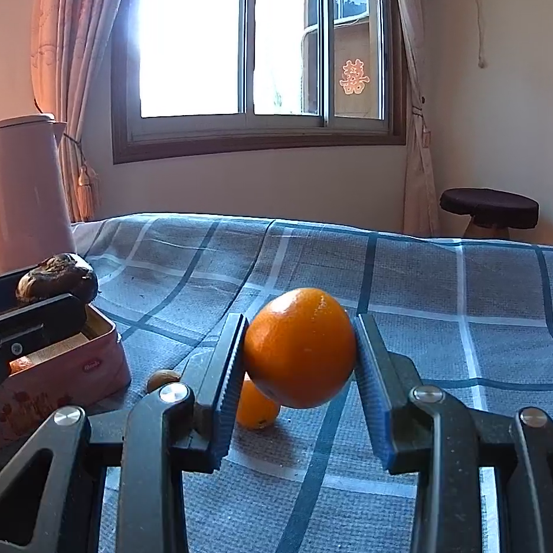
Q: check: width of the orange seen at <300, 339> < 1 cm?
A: Nope.
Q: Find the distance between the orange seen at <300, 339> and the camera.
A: Around 9.8 cm.
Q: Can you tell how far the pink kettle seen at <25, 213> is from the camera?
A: Around 38.3 cm.
